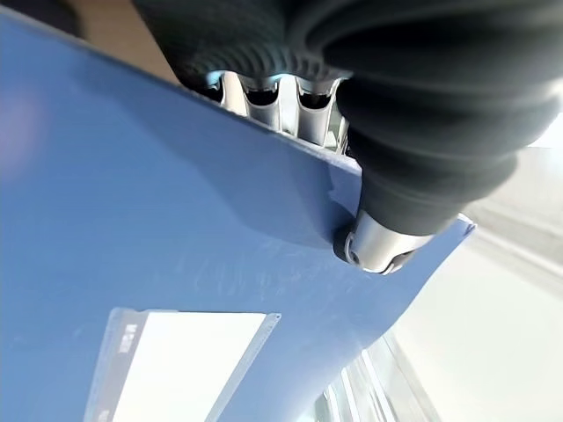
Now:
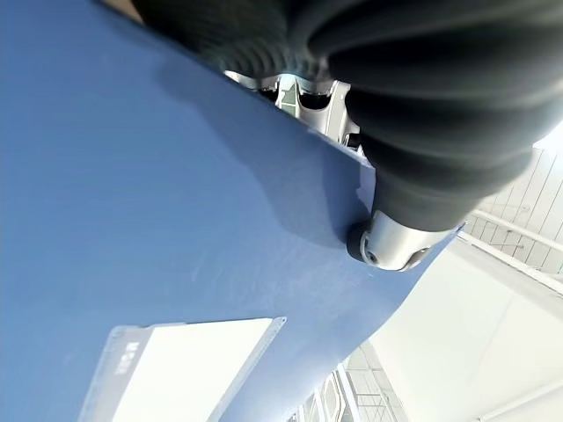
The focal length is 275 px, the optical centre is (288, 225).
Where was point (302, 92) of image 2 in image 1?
on the gripper
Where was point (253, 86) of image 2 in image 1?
on the gripper
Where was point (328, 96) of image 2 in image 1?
on the gripper
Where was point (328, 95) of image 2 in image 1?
on the gripper
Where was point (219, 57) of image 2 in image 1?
on the gripper
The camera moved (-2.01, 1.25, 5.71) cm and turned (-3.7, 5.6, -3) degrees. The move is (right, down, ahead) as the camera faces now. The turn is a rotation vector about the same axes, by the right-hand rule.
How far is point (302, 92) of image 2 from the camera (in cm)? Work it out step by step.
Same point in image 1: it moves with the camera, so can't triangulate
Depth ≈ 11.6 cm
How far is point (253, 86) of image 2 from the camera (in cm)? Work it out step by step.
Same point in image 1: it moves with the camera, so can't triangulate
Depth ≈ 10.6 cm
